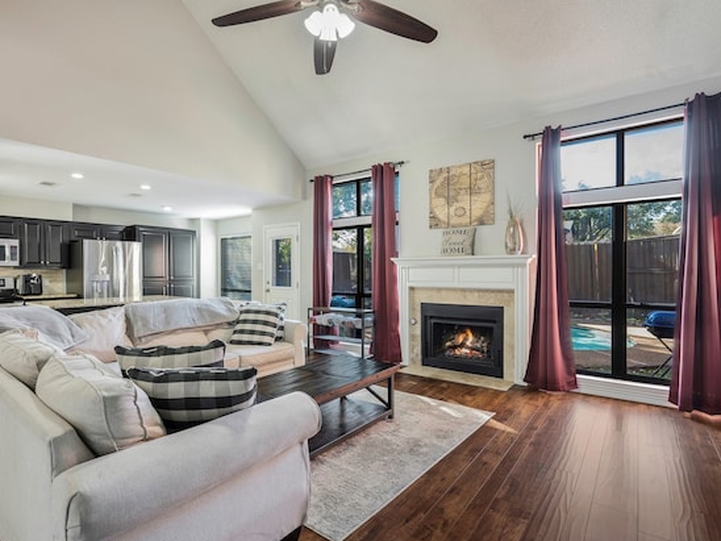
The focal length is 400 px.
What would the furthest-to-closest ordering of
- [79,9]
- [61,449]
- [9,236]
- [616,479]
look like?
[9,236] > [79,9] > [616,479] > [61,449]

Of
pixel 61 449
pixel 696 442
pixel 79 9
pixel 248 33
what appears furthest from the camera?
pixel 248 33

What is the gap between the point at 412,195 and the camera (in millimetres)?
5040

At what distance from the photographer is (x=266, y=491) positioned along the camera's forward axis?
4.94 ft

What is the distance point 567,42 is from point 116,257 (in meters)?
6.46

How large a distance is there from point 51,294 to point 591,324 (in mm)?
7275

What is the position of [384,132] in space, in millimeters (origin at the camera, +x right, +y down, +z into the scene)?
(293, -1731, 5004)

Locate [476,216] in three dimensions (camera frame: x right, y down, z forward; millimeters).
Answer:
(1298, -608, 4554)

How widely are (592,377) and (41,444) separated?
173 inches

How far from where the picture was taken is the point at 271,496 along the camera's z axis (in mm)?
1531

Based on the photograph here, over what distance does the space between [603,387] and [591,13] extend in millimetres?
3217

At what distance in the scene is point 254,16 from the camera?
109 inches

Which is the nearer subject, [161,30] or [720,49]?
[720,49]

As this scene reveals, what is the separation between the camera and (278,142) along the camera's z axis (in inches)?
221

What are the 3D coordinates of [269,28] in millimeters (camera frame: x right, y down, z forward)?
(-963, -2529, 4105)

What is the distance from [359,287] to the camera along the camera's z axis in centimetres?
570

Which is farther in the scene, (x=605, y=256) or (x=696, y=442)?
(x=605, y=256)

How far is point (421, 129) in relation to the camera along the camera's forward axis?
4803 millimetres

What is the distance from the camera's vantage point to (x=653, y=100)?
12.1 ft

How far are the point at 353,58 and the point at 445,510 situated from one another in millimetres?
4068

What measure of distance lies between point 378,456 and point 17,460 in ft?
6.12

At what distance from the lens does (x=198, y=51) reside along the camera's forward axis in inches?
172
